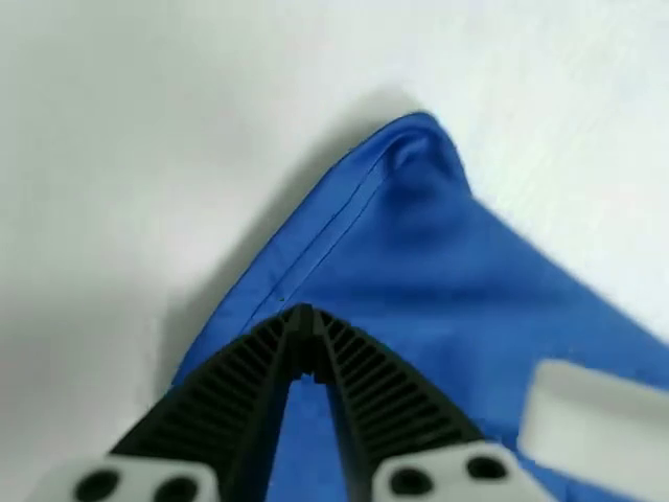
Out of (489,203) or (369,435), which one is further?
(489,203)

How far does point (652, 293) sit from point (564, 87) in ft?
0.304

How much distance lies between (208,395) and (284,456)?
0.315 feet

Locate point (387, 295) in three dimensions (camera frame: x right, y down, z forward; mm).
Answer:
(21, 17, 184)

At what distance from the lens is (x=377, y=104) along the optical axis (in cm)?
19.2

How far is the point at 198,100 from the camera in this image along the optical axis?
0.620ft

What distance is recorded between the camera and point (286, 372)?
116 mm

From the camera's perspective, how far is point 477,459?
77mm

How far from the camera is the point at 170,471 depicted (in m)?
0.073

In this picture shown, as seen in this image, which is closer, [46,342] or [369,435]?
[369,435]

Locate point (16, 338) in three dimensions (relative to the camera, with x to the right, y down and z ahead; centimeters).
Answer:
(-12.5, 3.4, 18.5)

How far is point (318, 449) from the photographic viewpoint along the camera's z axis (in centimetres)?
17.5

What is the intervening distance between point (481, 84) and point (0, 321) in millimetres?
214

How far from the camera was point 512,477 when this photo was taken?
0.073 metres

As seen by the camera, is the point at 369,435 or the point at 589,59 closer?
the point at 369,435

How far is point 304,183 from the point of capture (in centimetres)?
19.0

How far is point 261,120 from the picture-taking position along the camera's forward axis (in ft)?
0.623

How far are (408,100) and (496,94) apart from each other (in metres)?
0.036

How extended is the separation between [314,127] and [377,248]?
0.055m

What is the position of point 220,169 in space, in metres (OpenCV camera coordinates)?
(-0.046, -0.033, 0.189)

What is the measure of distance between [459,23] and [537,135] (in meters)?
0.056
